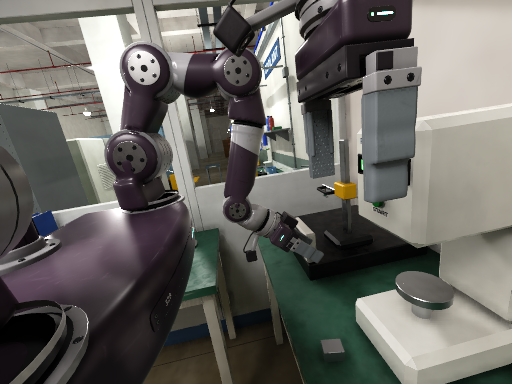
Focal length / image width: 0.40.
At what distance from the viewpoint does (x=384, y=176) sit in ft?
0.485

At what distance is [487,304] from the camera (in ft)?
1.635

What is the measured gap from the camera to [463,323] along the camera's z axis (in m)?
0.488

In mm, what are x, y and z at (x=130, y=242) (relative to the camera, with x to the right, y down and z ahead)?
(-167, 67, 286)

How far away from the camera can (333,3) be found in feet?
0.486

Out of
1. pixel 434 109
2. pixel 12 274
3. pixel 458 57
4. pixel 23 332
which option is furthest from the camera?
pixel 434 109

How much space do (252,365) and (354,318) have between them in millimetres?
1107

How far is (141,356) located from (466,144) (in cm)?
49.5

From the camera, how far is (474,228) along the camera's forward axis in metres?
0.375

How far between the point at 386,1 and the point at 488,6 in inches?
34.35

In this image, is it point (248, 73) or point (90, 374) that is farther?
point (248, 73)

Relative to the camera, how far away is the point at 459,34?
2.309ft

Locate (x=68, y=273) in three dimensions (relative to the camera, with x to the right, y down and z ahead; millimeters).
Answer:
(-200, 87, 230)

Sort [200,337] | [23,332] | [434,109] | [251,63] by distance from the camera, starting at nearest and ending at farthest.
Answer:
[23,332] → [251,63] → [434,109] → [200,337]

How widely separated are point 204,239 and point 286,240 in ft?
3.047

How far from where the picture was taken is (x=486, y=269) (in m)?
0.487

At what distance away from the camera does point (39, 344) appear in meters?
0.143

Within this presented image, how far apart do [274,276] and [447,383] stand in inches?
21.32

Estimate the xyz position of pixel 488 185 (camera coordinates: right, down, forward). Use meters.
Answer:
(0.386, -0.011, 0.358)

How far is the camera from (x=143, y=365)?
7.08 inches

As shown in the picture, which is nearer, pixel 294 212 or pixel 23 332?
pixel 23 332

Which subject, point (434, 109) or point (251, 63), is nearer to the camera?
point (251, 63)

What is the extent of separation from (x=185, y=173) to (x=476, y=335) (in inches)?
52.84
